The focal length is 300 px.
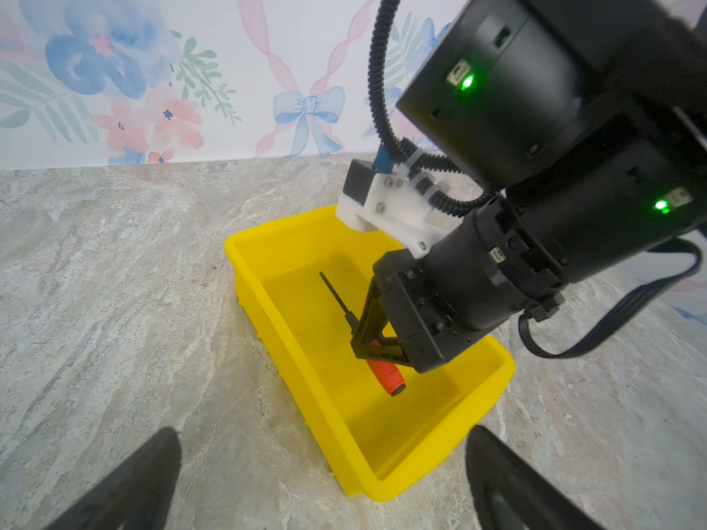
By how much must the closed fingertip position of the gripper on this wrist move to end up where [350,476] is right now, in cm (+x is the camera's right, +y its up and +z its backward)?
(0.7, -9.1, -12.1)

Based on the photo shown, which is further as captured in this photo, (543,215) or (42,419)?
(42,419)

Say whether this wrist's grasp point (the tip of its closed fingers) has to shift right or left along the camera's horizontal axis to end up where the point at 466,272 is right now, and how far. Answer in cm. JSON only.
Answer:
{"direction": "right", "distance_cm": 7.1}

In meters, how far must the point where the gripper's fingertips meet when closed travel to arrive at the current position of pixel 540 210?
0.130

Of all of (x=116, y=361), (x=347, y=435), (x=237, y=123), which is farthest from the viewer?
(x=237, y=123)

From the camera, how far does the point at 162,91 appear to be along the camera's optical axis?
1.338ft

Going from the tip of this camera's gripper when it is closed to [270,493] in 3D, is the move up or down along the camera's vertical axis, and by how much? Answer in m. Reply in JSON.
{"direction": "down", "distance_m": 0.114}

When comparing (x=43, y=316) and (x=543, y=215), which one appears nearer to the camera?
(x=543, y=215)

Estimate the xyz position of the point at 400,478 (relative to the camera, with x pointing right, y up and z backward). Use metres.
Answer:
(0.028, -0.126, -0.188)

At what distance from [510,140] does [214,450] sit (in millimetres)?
276

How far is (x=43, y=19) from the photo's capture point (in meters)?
0.307

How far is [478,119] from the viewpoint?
4.82 inches

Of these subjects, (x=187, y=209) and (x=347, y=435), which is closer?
(x=347, y=435)

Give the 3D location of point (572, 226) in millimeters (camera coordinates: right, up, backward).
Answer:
(93, 15, -138)

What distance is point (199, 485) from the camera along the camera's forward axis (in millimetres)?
211

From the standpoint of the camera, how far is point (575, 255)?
143 mm

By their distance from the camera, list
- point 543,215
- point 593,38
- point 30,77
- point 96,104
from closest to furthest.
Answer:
point 593,38
point 543,215
point 30,77
point 96,104

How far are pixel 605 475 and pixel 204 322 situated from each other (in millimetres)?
429

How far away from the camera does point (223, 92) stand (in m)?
0.453

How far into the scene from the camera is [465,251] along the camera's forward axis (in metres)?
0.169

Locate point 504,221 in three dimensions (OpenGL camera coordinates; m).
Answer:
(0.074, 0.020, -0.158)

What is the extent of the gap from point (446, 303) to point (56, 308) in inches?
13.97

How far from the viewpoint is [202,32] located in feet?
1.289

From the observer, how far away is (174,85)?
41.1 centimetres

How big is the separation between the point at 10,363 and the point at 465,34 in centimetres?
38.2

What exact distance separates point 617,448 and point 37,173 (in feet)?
2.516

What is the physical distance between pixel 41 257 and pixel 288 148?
40.9cm
